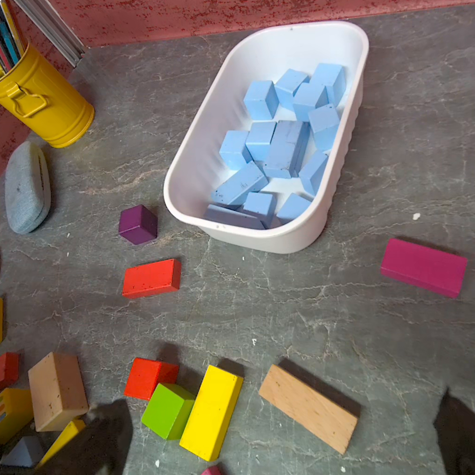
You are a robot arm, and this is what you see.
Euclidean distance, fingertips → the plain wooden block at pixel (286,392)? Roughly 16.0 centimetres
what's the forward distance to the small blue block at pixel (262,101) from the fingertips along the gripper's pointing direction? Roughly 33.8 centimetres
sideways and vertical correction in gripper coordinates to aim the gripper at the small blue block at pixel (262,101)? Left: 2.4 centimetres, up: 6.1 centimetres
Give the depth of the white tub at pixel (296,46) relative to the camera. Roughly 36.7 centimetres
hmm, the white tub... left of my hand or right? Right
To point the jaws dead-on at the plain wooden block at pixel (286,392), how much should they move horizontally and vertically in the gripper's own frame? Right: 0.4 centimetres, down: 11.9 centimetres
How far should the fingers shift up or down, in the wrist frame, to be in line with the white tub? Up: 11.5 centimetres
